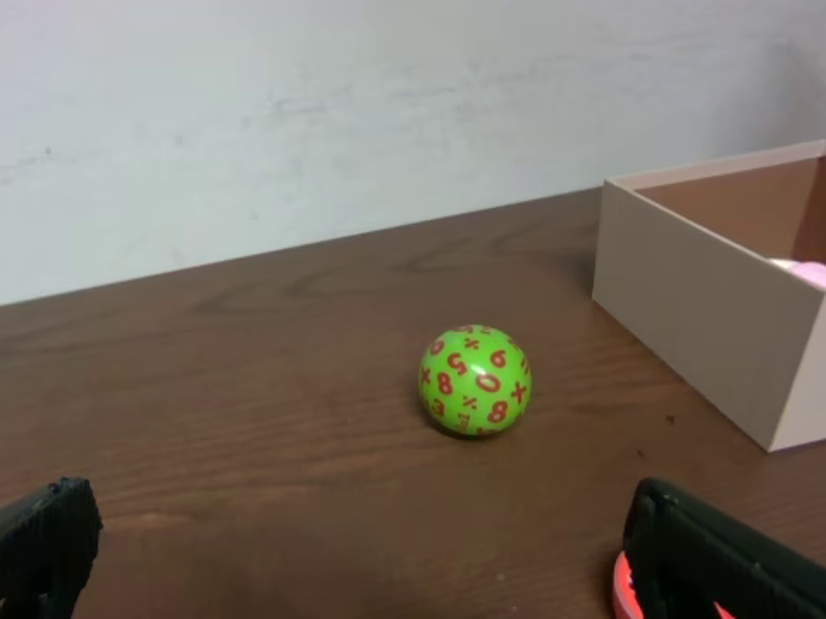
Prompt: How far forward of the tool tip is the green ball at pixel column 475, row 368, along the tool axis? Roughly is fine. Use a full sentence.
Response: Along the tool axis, the green ball at pixel column 475, row 368 sits beyond the tool tip by 0.19 m.

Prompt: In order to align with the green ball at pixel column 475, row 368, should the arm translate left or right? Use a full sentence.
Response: The side of the gripper that the green ball at pixel column 475, row 368 is on is the right.

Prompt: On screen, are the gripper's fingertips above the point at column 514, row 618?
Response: Yes.

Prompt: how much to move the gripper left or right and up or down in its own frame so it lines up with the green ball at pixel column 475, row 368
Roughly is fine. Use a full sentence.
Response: The alignment correction needed for the green ball at pixel column 475, row 368 in gripper coordinates is 0.07 m right and 0.09 m down.

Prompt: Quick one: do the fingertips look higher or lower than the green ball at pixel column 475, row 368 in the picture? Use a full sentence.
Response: In the picture, the fingertips appear lower than the green ball at pixel column 475, row 368.

